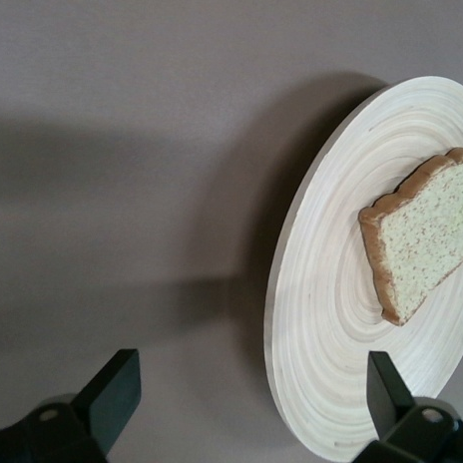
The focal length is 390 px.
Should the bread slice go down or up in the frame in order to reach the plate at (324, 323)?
down

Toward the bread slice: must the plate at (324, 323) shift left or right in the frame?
right

